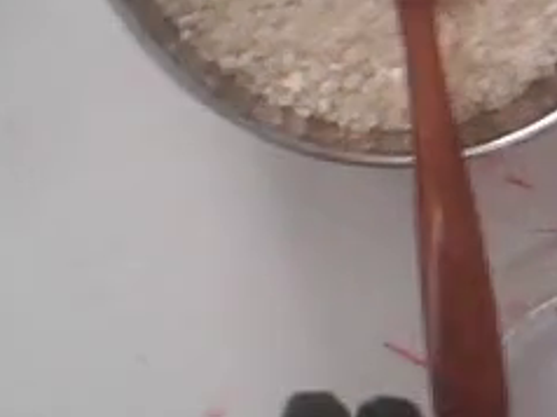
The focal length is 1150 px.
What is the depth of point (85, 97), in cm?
31.9
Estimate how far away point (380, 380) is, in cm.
31.6
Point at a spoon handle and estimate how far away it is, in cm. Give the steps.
Position in the image: (462, 333)
Edges: (418, 228), (478, 221)
Apparent span = √((478 - 418)² + (228 - 221)²) = 60 px
Physical span ≈ 1.2 cm
Depth = focal length · physical span / apparent span = 1150 · 1.2 / 60 = 23.0 cm
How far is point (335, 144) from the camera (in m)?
0.244
